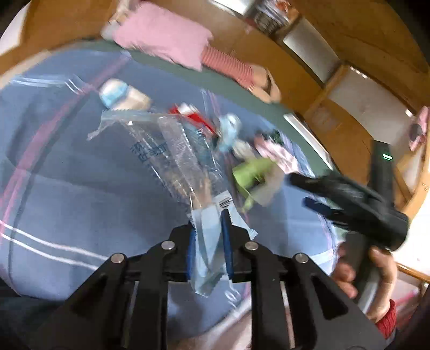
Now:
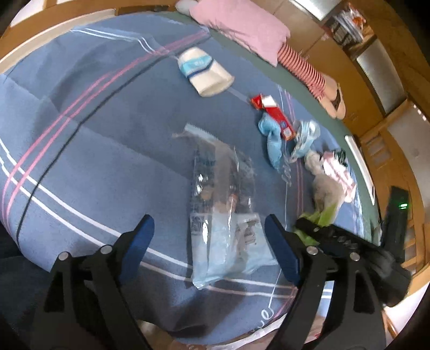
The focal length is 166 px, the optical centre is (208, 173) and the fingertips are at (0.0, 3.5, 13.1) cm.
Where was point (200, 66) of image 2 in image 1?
[118, 96]
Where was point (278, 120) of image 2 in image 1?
[196, 124]
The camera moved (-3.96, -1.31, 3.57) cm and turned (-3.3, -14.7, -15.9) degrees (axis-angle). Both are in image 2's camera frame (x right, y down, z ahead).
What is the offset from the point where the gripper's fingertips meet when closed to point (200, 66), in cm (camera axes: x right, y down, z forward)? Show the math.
Same point in image 1: (118, 96)
Lens distortion: too large to triangulate
Estimated depth: about 23.3 cm
Right of the camera: about -1.4 cm
Down from the camera: about -17.6 cm
Offset = (right, down, depth) - fingertips = (-1.4, -17.6, 23.3) - (0.0, 3.5, 13.1) = (-1.4, -21.1, 10.2) cm
Would the fingertips close on that exact spot? no
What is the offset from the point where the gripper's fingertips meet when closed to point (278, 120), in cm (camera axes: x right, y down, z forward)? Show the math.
Same point in image 1: (196, 124)
Lens distortion: too large to triangulate
Estimated depth: about 27.1 cm
Right of the camera: about 12.7 cm
Down from the camera: about -9.5 cm
Offset = (right, down, depth) - fingertips = (12.7, -9.5, 27.1) - (0.0, 3.5, 13.1) = (12.7, -13.0, 14.0) cm
Would the fingertips close on that exact spot? no
